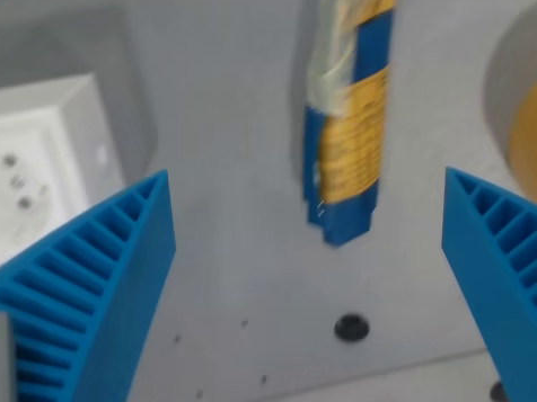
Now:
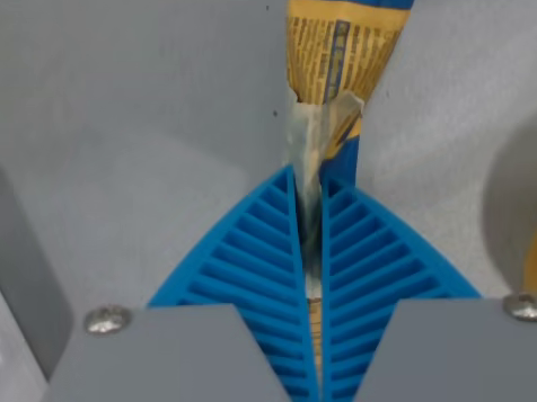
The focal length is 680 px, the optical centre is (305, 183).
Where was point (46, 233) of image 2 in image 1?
[145, 69]
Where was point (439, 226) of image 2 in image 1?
[450, 91]
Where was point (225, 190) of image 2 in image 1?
[289, 46]
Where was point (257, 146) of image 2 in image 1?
[319, 12]
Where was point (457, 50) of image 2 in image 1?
out of view
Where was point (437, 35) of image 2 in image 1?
out of view
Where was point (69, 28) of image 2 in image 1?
out of view
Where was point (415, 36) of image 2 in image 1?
out of view
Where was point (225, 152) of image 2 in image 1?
[293, 14]
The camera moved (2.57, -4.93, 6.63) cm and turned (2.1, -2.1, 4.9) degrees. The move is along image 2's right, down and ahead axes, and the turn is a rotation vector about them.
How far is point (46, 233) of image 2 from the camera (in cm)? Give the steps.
Match in image 1: (145, 69)
Lens distortion: small
Without the rotation = (145, 69) rotated by (-2.1, 2.1, -4.9) degrees = (164, 108)
Disparity in y = 108 - 233 = -125 px
Pixels from centre = 108 - 183 = -75 px
Depth = (focal length * move down - pixels from centre * move ahead) / disparity = (680 * (-4.93) - (-75) * 6.63) / (-125) = (-3352.4 - (-497.25)) / (-125) = -2855.15 / (-125) = 22.8 cm
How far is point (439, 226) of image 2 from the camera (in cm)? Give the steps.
Match in image 1: (450, 91)
Lens distortion: small
Without the rotation = (450, 91) rotated by (-2.1, 2.1, -4.9) degrees = (468, 102)
Disparity in y = 102 - 226 = -124 px
Pixels from centre = 102 - 183 = -81 px
Depth = (focal length * move down - pixels from centre * move ahead) / disparity = (680 * (-4.93) - (-81) * 6.63) / (-124) = (-3352.4 - (-537.03)) / (-124) = -2815.37 / (-124) = 22.7 cm
